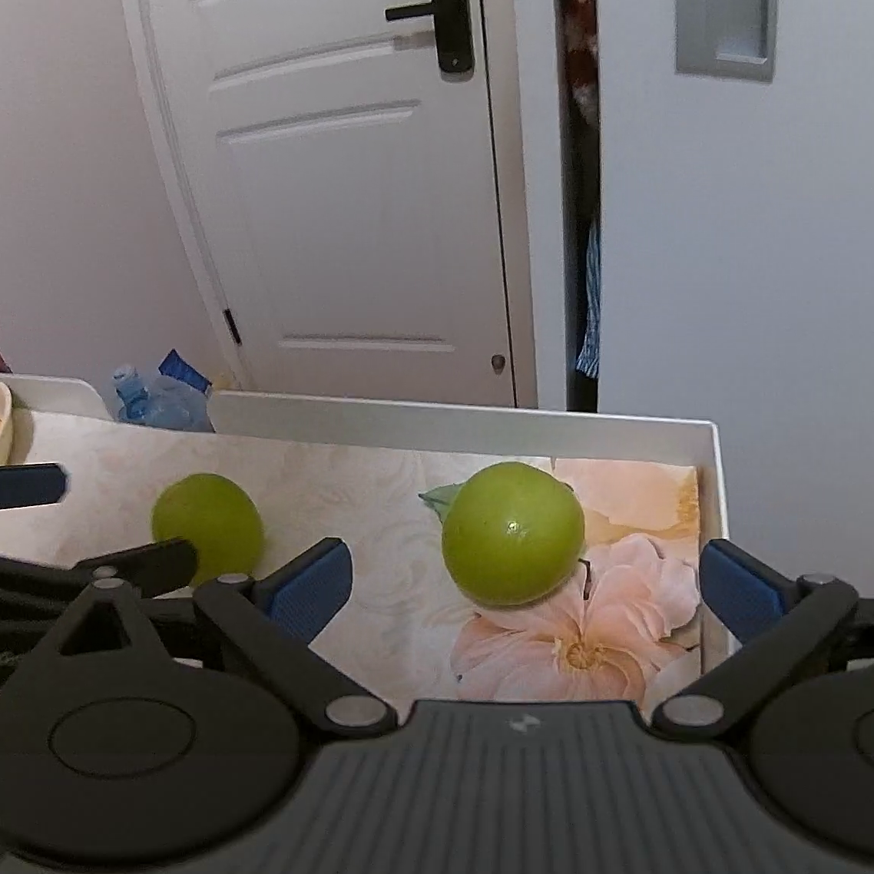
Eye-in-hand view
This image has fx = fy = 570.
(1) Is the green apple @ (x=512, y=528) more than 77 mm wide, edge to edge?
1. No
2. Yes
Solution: 1
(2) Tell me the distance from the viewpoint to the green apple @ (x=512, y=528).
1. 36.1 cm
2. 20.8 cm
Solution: 2
